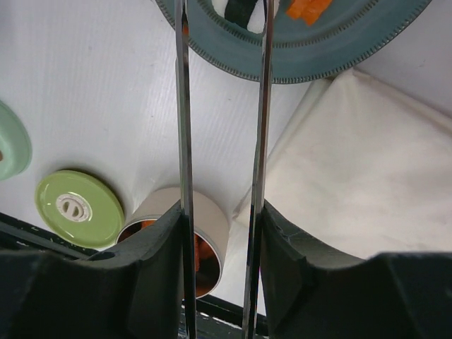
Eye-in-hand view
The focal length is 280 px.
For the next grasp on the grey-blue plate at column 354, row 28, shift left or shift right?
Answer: right
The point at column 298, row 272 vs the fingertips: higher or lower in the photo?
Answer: lower
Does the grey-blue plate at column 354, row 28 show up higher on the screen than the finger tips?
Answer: yes
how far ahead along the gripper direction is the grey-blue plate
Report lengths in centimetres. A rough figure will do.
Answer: approximately 13 centimeters
